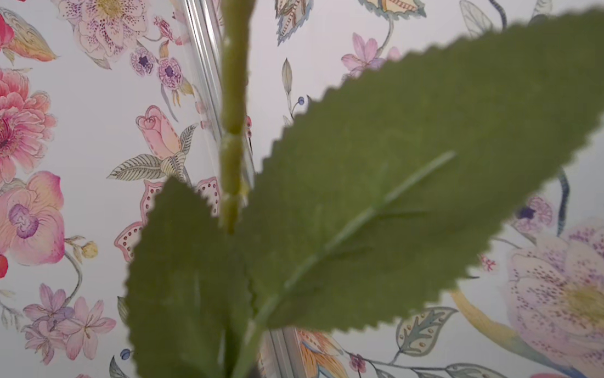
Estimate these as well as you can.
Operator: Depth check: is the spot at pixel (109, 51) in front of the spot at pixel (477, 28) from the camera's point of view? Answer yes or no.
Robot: No.
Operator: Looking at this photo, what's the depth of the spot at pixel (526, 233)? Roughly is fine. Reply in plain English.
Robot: The z-distance from the camera to the spot at pixel (526, 233) is 34 cm.
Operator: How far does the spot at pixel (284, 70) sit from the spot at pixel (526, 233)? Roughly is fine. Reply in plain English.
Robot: The vector from the spot at pixel (526, 233) to the spot at pixel (284, 70) has a length of 27 cm.
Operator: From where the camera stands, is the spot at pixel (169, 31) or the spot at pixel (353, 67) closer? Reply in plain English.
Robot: When the spot at pixel (169, 31) and the spot at pixel (353, 67) are compared by distance to the camera, the closer is the spot at pixel (353, 67).
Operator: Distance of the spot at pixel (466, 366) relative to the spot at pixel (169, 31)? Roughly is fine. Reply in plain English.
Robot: As the crow flies, the spot at pixel (169, 31) to the spot at pixel (466, 366) is 49 cm.
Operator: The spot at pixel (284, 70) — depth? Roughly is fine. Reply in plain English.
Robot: The range from the camera to the spot at pixel (284, 70) is 45 cm.
